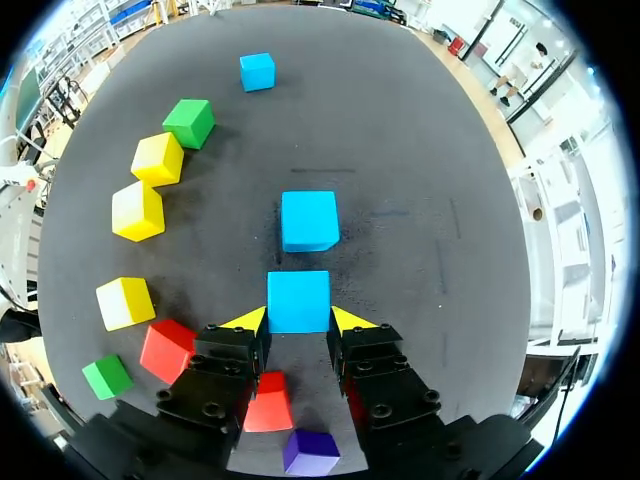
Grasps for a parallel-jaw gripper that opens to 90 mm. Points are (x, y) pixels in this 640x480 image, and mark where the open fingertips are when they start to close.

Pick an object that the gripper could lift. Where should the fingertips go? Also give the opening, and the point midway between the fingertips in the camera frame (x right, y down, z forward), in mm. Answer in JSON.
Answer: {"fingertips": [[264, 228], [344, 228]], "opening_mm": 52, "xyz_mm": [-1, -3, 135]}

